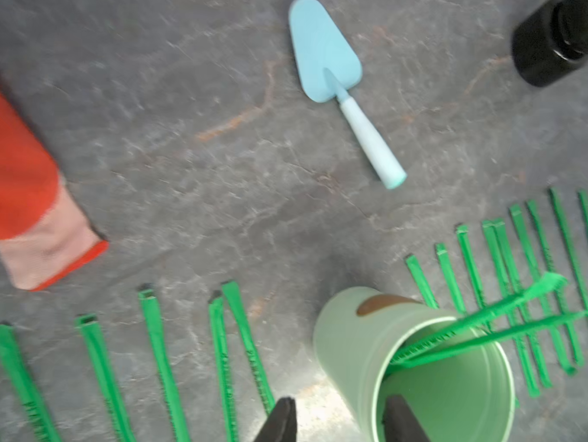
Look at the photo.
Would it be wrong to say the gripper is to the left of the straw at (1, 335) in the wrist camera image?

yes

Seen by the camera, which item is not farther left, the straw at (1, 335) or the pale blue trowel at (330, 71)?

the pale blue trowel

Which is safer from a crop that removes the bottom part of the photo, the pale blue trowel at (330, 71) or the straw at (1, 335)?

the pale blue trowel

